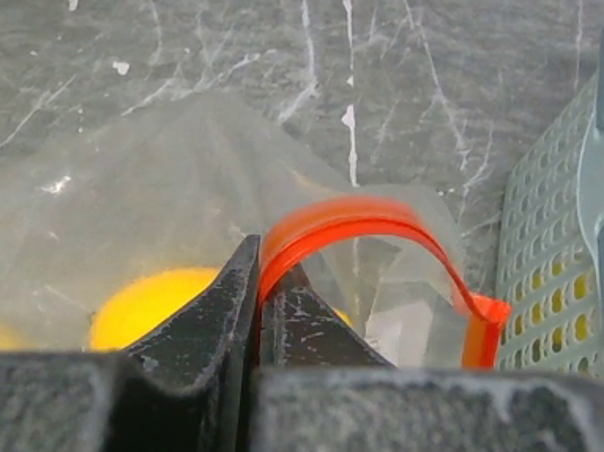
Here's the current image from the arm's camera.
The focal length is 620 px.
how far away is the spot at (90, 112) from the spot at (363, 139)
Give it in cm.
20.2
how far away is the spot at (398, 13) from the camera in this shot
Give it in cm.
54.0
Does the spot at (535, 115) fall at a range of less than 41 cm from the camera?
Nope
